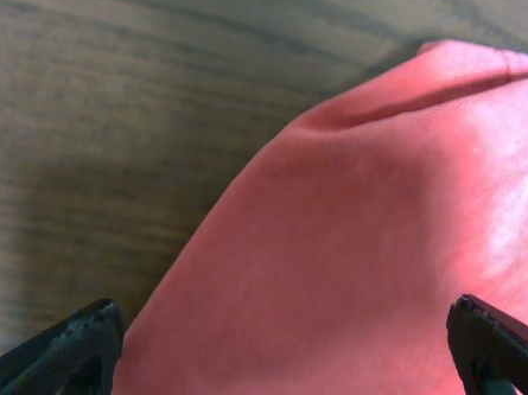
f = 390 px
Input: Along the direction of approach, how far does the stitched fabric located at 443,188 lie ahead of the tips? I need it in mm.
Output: 46 mm
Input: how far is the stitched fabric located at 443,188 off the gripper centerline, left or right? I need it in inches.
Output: right by 2 in
